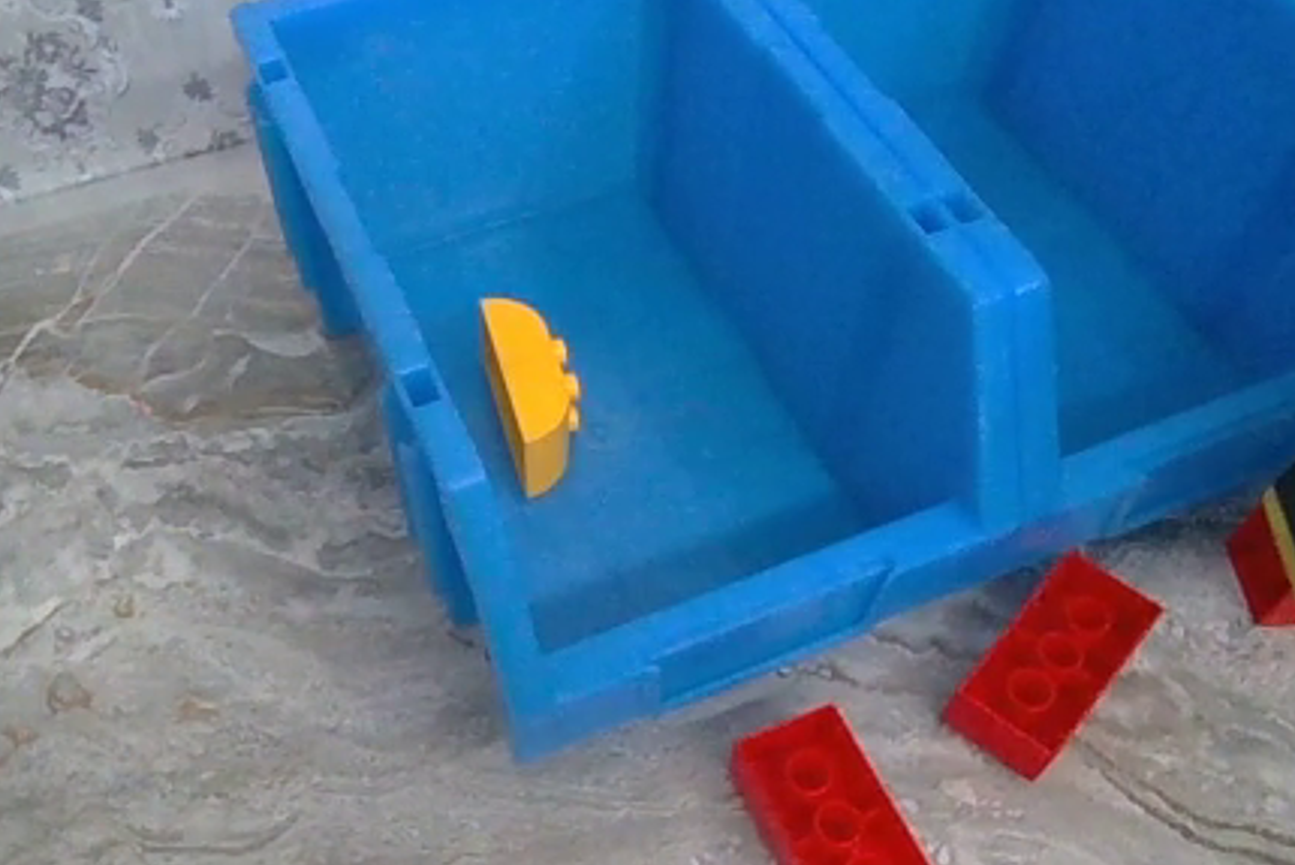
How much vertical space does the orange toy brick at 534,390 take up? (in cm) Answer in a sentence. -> I'd say 3.8 centimeters.
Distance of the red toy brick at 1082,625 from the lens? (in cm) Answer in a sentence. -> The depth is 34.8 centimeters.
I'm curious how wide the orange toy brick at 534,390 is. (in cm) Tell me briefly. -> Something like 2.8 centimeters.
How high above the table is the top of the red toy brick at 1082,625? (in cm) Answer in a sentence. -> It reaches 2.3 centimeters.
